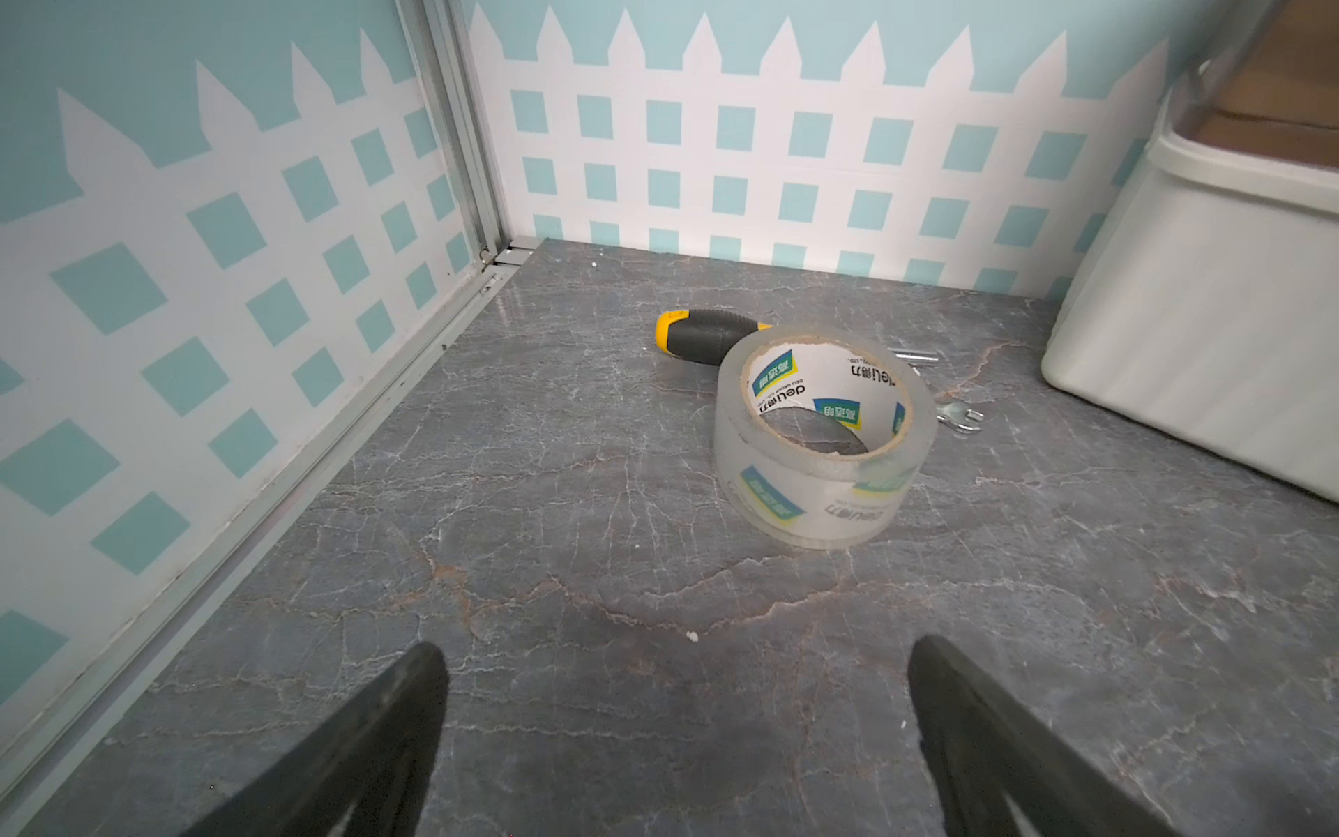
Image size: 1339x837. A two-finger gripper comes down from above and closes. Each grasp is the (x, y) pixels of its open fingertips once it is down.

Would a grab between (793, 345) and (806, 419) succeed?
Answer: Yes

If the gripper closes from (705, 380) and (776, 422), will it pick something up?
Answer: Yes

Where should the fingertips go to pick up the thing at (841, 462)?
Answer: [[678, 402], [790, 430]]

